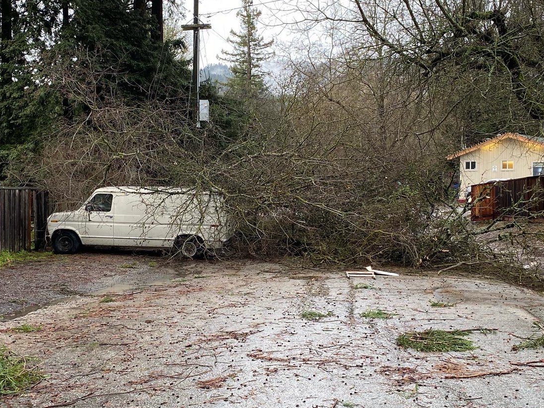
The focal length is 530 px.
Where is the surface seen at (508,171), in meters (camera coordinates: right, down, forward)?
(15.82, -2.16, 35.51)

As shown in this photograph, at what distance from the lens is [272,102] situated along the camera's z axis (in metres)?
17.1

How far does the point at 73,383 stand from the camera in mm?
4687

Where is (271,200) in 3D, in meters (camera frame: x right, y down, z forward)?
(-0.02, -0.09, 12.58)

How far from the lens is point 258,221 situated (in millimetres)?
12995

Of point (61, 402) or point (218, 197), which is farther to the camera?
point (218, 197)

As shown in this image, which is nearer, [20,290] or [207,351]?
[207,351]

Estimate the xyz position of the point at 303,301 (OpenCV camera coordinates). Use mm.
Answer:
(510, 1567, 8523)

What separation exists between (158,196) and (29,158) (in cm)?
604

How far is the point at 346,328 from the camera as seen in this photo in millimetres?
6739

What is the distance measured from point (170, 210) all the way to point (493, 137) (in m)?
7.79

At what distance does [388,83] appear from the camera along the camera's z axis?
1010 cm

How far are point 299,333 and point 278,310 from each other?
138cm

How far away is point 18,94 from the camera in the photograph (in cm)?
1744

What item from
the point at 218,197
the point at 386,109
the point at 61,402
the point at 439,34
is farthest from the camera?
the point at 218,197

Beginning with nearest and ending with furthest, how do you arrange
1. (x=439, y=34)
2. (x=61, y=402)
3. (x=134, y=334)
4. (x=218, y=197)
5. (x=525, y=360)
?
(x=61, y=402) < (x=525, y=360) < (x=134, y=334) < (x=439, y=34) < (x=218, y=197)

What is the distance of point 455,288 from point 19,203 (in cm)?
1090

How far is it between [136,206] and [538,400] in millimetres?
10879

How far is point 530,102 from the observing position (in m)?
8.73

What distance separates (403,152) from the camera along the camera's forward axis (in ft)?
49.9

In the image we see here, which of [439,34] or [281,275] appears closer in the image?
[439,34]

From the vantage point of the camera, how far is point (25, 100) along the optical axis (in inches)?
676

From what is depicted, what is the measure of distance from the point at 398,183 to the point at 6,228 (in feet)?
33.1
